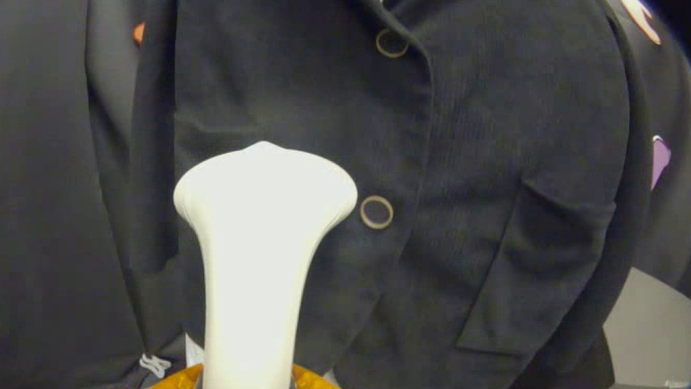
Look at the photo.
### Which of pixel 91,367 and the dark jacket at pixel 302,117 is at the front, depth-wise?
Weighing pixel 91,367 against the dark jacket at pixel 302,117 for camera distance, the nearer is the dark jacket at pixel 302,117.

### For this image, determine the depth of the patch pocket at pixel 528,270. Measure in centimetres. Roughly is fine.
The estimated depth of the patch pocket at pixel 528,270 from the camera is 21 cm.

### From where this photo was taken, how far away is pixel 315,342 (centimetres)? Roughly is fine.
The distance from the camera to pixel 315,342 is 23 cm.

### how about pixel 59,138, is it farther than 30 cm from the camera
Yes

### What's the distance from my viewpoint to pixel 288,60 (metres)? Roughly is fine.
Pixel 288,60 lies at roughly 0.20 m from the camera.

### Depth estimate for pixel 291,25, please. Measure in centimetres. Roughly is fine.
Relative to the camera, pixel 291,25 sits at a depth of 19 cm.

